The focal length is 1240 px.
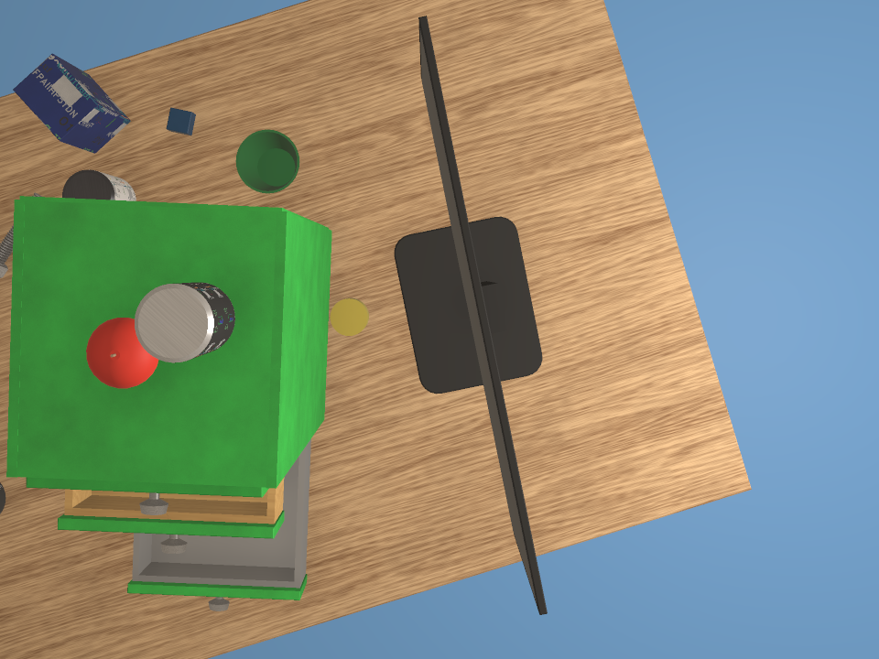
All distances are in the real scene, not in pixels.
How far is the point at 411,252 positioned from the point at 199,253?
559mm

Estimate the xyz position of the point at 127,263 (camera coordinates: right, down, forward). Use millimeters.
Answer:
(-288, -61, 1145)

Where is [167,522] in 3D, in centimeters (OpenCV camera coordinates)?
(-28.1, 19.9, 127.8)

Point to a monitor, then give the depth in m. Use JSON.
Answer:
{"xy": [449, 312], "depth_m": 1.676}

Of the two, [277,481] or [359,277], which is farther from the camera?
[359,277]

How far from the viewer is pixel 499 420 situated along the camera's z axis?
1222 millimetres

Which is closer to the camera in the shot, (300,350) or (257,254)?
(257,254)

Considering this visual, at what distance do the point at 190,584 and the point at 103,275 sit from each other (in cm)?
60.0

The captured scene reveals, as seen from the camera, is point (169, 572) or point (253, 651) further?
point (253, 651)

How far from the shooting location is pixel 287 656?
8.297 ft

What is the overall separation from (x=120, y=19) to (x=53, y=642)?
4.265ft

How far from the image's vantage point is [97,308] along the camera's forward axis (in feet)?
3.763

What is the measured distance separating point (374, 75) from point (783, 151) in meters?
1.130

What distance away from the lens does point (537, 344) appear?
66.09 inches

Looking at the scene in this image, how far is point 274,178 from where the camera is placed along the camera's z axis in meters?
1.671

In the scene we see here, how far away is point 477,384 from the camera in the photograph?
1681 mm

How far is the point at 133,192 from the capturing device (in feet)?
5.449

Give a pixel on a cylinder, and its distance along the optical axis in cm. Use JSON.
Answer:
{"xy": [349, 317], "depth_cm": 164.7}

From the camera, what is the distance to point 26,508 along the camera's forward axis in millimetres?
1693
